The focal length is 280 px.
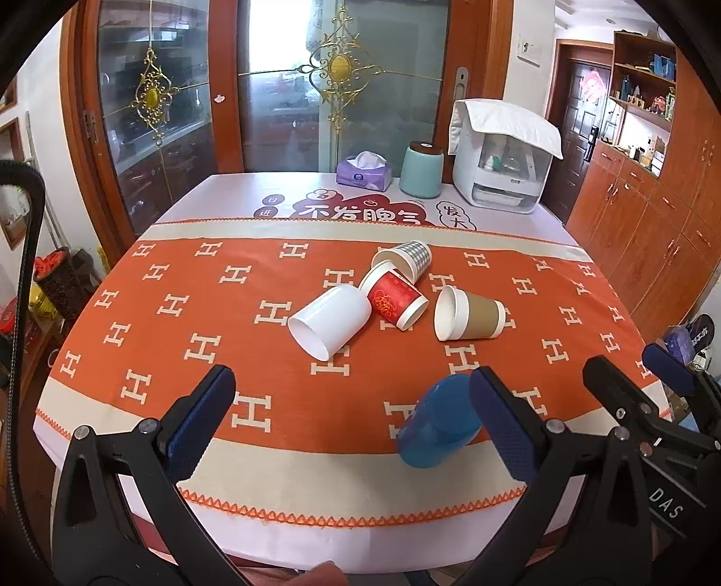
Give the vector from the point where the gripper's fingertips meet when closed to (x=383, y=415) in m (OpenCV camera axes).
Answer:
(0.034, 0.114, 0.155)

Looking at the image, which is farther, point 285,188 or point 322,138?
point 322,138

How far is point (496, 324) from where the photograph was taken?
1.102 feet

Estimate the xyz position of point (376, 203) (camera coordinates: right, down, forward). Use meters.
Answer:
(0.058, -0.200, 0.670)

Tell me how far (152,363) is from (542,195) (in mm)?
4184

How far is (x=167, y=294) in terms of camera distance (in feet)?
1.299

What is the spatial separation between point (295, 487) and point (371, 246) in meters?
0.421

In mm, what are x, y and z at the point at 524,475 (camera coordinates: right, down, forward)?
(52, 59, 57)

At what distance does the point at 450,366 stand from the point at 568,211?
3.335 m

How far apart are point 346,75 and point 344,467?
88.0 cm

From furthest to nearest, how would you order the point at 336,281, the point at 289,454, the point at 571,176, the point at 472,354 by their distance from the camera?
the point at 571,176
the point at 336,281
the point at 472,354
the point at 289,454

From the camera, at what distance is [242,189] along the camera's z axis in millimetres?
709

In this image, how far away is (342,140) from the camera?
798 millimetres

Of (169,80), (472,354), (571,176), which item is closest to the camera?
(472,354)

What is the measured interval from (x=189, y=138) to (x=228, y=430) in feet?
3.922

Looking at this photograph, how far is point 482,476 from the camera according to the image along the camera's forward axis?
0.737 feet

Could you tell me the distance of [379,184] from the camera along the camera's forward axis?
27.93 inches

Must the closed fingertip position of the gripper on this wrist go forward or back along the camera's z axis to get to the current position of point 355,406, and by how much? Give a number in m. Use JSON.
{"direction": "forward", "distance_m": 0.162}

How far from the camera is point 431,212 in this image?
25.59 inches

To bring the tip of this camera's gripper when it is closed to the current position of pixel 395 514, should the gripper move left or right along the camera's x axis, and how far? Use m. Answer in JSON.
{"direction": "right", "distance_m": 0.042}

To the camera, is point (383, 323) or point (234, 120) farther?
point (234, 120)

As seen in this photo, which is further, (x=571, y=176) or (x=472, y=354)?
(x=571, y=176)

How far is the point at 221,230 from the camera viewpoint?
544 mm

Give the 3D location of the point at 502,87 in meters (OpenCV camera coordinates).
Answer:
(0.455, -0.600, 0.597)

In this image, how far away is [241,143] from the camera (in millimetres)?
764

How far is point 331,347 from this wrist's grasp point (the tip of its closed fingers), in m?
0.186

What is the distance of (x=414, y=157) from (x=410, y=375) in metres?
0.549
